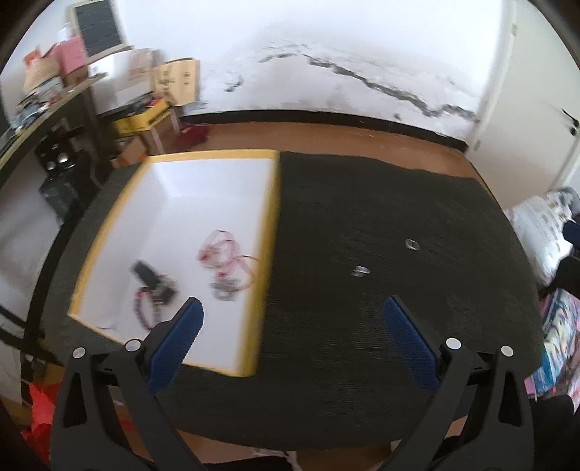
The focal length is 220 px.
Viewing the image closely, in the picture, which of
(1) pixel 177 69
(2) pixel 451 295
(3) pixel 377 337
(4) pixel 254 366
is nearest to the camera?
(4) pixel 254 366

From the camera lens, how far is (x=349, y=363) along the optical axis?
0.245 m

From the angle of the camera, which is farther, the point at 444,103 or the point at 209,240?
the point at 444,103

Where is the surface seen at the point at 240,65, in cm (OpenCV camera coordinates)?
(-34.0, -113.2, 113.8)

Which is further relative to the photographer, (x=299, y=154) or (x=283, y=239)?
(x=299, y=154)

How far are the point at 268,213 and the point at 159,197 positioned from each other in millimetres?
258

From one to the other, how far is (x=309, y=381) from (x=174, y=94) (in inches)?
63.97

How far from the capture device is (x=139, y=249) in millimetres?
325

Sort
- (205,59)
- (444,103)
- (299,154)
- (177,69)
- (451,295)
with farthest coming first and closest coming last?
1. (444,103)
2. (205,59)
3. (177,69)
4. (299,154)
5. (451,295)

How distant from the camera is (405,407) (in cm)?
20.0

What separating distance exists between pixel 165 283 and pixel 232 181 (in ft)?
0.686

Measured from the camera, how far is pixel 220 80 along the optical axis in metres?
1.218

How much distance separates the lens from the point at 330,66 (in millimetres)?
1138

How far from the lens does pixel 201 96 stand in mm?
1308

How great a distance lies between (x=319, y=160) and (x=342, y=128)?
1203 mm

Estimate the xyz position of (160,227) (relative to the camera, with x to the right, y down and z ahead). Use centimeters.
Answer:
(-24.2, -1.5, 36.1)

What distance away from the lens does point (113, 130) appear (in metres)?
0.938

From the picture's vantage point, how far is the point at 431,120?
1336mm

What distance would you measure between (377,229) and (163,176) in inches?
16.17

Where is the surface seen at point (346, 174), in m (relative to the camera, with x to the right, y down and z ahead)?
(0.118, -0.133, 0.463)

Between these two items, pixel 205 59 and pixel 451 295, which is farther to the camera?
pixel 205 59

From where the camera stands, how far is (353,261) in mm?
336

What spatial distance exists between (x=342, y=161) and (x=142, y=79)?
4.542ft
